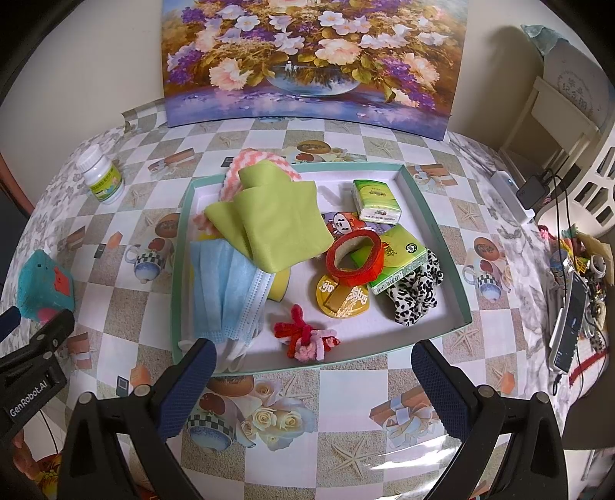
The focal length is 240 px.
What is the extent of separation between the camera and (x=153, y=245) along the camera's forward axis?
0.25 meters

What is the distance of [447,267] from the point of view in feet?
0.79

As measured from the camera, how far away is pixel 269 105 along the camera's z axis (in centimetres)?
36.4

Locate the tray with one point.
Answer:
(442,246)

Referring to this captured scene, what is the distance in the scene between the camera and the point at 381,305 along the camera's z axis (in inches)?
9.23

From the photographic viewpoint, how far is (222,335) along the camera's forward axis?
0.608 ft

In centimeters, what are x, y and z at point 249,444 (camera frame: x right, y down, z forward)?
(-5.8, 16.1, 17.1)

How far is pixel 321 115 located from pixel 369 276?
35.0cm

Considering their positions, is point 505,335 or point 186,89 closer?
point 505,335

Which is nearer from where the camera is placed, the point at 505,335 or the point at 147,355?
the point at 147,355

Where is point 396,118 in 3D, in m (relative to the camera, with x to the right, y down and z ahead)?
(0.166, -0.299, 0.371)

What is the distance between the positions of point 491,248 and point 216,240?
364 mm

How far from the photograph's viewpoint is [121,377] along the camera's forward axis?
7.13 inches

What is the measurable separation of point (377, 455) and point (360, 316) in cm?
14.6

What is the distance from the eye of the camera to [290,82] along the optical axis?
0.33 metres

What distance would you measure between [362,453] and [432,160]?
0.45 meters

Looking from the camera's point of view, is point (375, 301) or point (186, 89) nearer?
point (375, 301)

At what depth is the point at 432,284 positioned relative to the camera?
211 mm
